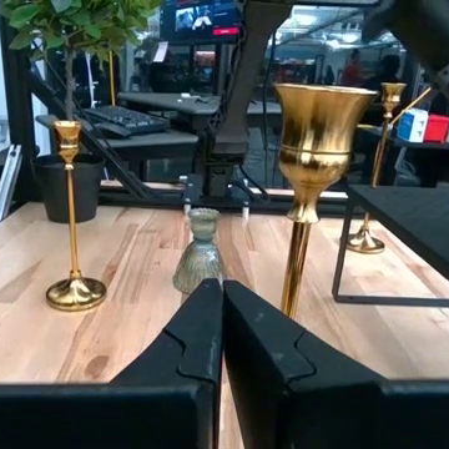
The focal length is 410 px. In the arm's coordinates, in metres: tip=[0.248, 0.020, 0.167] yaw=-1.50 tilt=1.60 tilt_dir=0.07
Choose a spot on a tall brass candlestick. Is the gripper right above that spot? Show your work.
Tall brass candlestick: pixel (76, 293)
Where the gripper would land: below the image
Error right in the image ≈ -0.134 m
Error up in the image ≈ 0.303 m
Image right, in the arm's axes = (cos(yaw), sin(yaw)) = (cos(-1.50), sin(-1.50)) = (0.071, -0.997)
Image up, in the arm's axes = (-sin(yaw), cos(yaw)) = (0.997, 0.071)
Move = error right × image right + error up × image up = -0.134 × (0.071, -0.997) + 0.303 × (0.997, 0.071) = (0.293, 0.155) m
New position = tip + move = (0.248, 0.020) + (0.293, 0.155) = (0.541, 0.175) m
Distance to move = √(0.293² + 0.155²) = 0.331 m
Lined up (within 0.02 m)? 0.331 ≥ 0.02, so no
